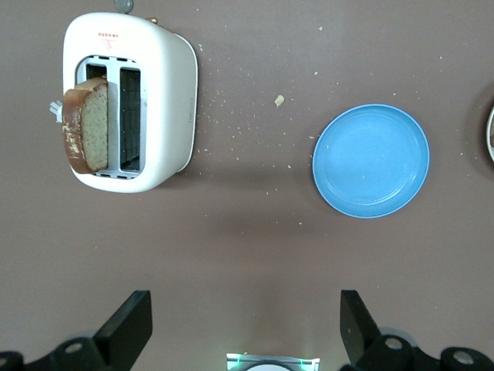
remaining fingertip advance to the toaster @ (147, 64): 23.4 cm
Image vertical correction to aim the jaws at the toaster: Up
the toaster sideways correction: 13.4 cm left
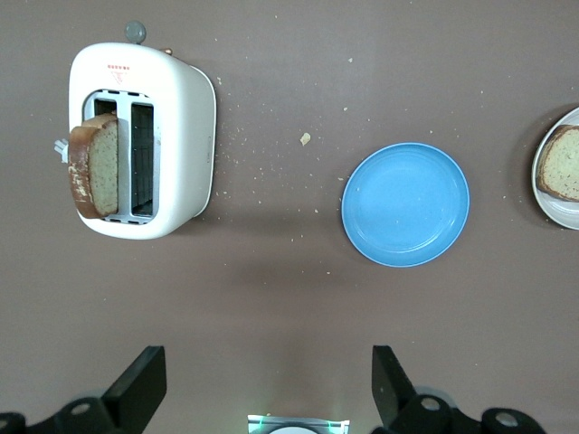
remaining fingertip advance to the white toaster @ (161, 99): 23.4 cm
Image vertical correction to aim the jaws at the white toaster: Up
the white toaster sideways correction: 13.4 cm left
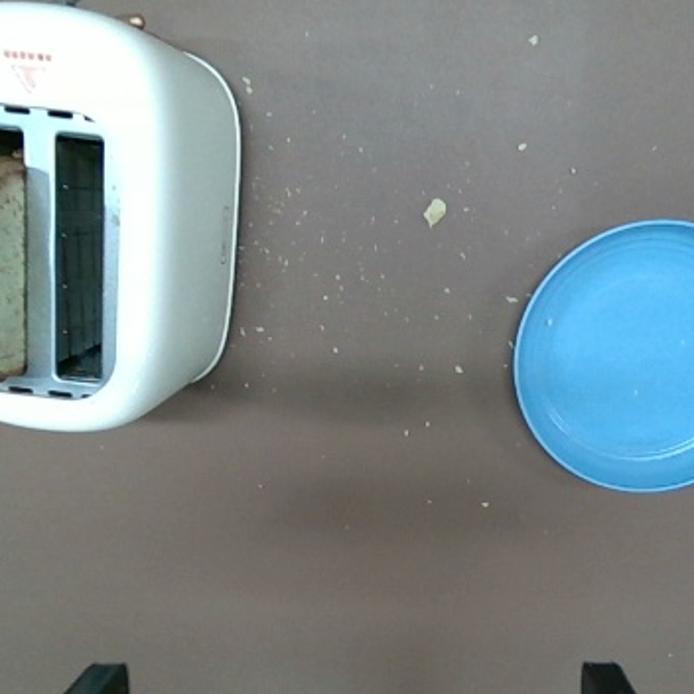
remaining fingertip advance to the toaster @ (121, 125): 23.3 cm
Image vertical correction to aim the jaws at the toaster @ (121, 125): Up
the toaster @ (121, 125) sideways correction: 13.3 cm left
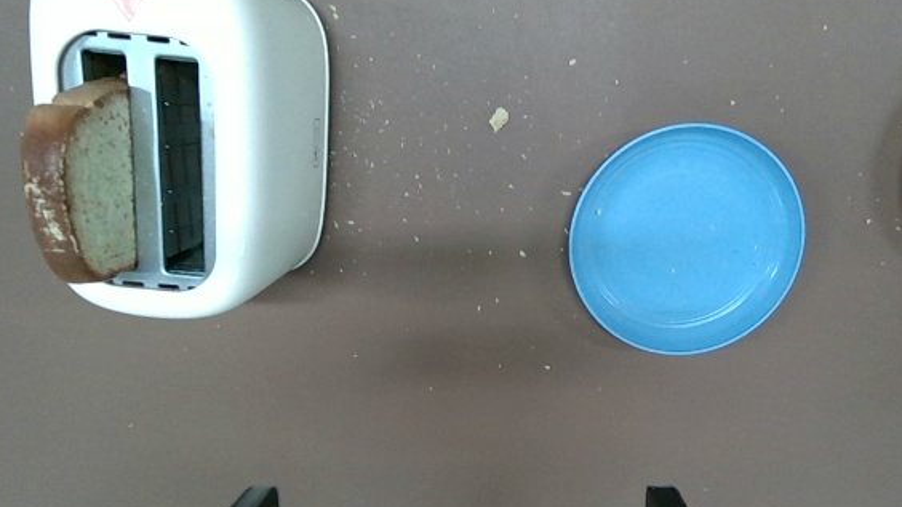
remaining fingertip advance to the toaster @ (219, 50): 19.9 cm
Image vertical correction to aim the jaws at the toaster: Up
the toaster sideways correction: 15.1 cm left
